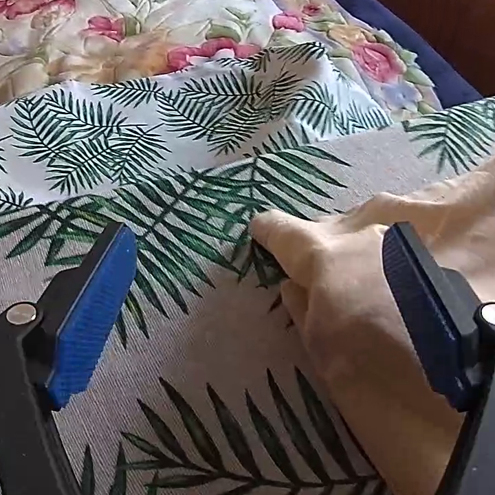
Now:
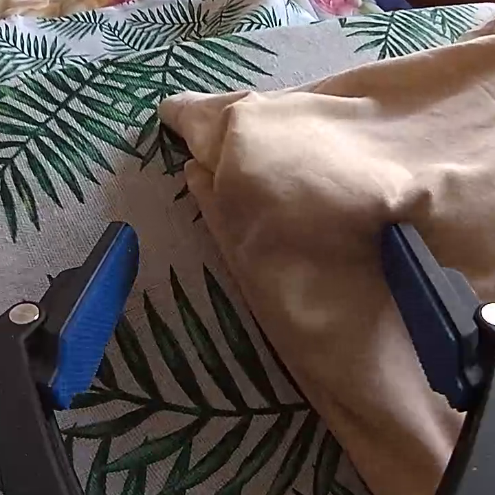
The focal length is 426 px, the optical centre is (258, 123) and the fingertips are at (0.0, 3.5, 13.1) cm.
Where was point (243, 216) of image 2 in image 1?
[334, 332]
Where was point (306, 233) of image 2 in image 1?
[387, 345]
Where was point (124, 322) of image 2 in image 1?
[229, 415]
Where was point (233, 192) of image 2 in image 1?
[327, 309]
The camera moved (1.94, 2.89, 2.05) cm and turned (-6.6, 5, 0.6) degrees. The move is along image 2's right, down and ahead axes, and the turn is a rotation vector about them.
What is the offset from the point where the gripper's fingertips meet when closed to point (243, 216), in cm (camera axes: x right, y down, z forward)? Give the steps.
Match in image 1: (334, 332)
Lens distortion: too large to triangulate
Estimated depth ≈ 12.4 cm
Right of the camera = (x − centre x) × depth / focal length = (243 − 258) × 12.4 / 426 = -0.4 cm
Down from the camera = (y − centre y) × depth / focal length = (216 − 123) × 12.4 / 426 = 2.7 cm
From the fingertips = (right, down, depth) − fingertips = (-0.4, 2.7, 12.4) − (0.0, 3.5, 13.1) = (-0.4, -0.8, -0.7) cm
Would the fingertips close on that exact spot? yes
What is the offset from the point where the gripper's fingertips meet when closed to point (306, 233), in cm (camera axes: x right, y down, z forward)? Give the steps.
Match in image 1: (387, 345)
Lens distortion: too large to triangulate
Estimated depth ≈ 11.5 cm
Right of the camera ≈ 1.4 cm
Down from the camera ≈ 3.1 cm
From the fingertips = (right, down, depth) − fingertips = (1.4, 3.1, 11.5) − (0.0, 3.5, 13.1) = (1.4, -0.4, -1.6) cm
Would the fingertips close on that exact spot? yes
